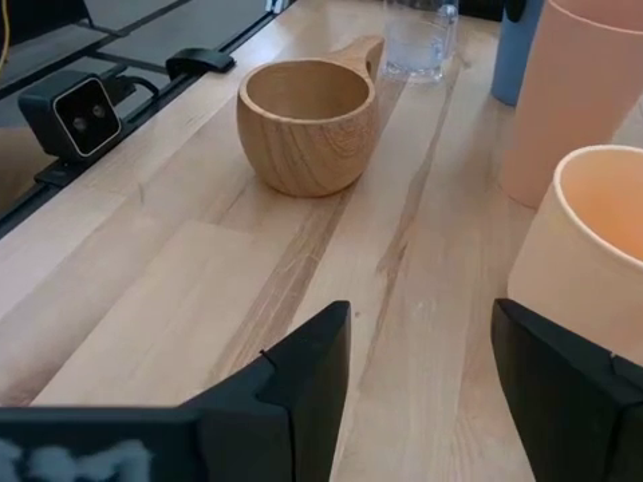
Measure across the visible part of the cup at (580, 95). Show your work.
True size ≈ 6.6 cm
Edge pixels: (528, 63), (622, 121)
Apparent size = √((622 − 528)² + (121 − 63)²) = 110 px
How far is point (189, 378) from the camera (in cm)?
20.6
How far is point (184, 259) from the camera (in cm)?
25.5
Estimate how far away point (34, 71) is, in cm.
196.8
